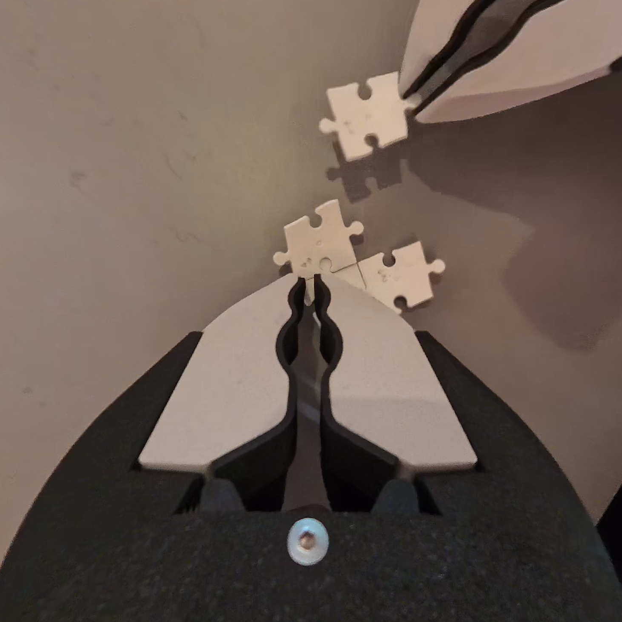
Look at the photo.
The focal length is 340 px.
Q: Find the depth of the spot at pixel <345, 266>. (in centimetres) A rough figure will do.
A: 15 cm
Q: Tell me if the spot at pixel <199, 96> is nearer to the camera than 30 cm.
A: yes
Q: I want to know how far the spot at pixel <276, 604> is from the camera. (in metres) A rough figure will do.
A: 0.04 m
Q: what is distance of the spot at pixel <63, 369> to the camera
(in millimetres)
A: 151 mm
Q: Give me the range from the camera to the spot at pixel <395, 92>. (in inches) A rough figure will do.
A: 5 in
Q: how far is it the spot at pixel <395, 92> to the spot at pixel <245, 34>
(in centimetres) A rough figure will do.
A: 8 cm
